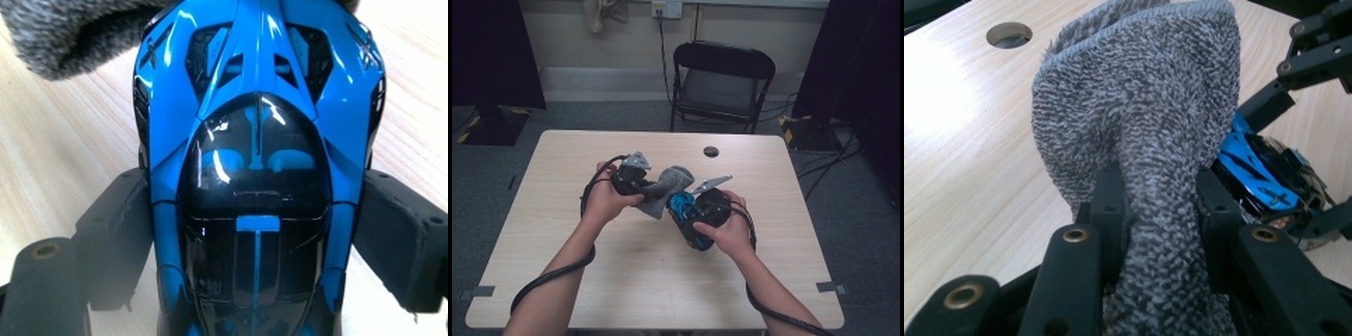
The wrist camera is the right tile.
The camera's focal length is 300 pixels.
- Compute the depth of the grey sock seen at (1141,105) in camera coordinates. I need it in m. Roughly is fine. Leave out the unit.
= 0.09
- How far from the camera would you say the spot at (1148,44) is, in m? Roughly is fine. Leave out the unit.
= 0.09
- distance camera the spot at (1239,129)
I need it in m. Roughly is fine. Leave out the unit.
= 0.17
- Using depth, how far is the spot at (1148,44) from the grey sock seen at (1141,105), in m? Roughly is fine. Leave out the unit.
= 0.02
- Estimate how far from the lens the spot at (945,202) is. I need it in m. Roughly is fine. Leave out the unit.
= 0.22
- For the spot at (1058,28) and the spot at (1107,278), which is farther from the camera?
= spot at (1058,28)
